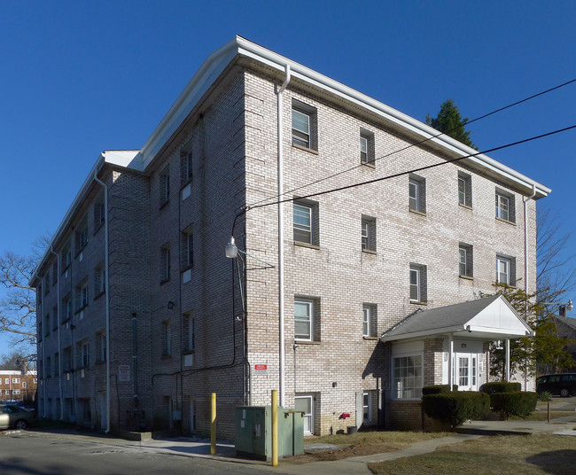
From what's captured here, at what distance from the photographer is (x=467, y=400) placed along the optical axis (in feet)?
53.0

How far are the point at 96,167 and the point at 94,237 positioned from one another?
3748mm

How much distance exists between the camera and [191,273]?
1947 centimetres

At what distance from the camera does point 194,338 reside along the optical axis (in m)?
19.1

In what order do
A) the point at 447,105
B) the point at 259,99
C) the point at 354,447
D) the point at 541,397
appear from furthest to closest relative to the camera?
1. the point at 447,105
2. the point at 541,397
3. the point at 259,99
4. the point at 354,447

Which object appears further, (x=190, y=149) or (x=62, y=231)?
(x=62, y=231)

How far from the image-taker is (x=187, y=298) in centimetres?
1961

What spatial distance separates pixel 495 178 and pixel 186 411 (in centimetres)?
1596

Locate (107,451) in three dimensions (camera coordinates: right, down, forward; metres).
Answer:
(-4.85, 5.75, 15.61)

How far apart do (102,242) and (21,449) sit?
9.88 metres

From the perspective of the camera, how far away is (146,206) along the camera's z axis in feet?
78.0

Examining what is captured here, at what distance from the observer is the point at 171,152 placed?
21781 mm

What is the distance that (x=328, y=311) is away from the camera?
17.7 m

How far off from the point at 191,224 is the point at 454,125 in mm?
26096

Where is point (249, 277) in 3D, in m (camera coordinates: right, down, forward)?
(-1.07, 1.12, 16.08)

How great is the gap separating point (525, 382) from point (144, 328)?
50.8 feet

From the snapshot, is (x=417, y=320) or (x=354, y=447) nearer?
(x=354, y=447)

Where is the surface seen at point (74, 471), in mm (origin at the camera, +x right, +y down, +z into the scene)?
(-4397, 4818, 11977)

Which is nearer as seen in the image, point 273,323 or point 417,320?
point 273,323

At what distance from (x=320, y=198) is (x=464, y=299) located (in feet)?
26.6

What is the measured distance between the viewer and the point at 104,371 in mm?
23547

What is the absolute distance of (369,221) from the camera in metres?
19.8

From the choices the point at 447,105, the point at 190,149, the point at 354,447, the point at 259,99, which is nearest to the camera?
the point at 354,447
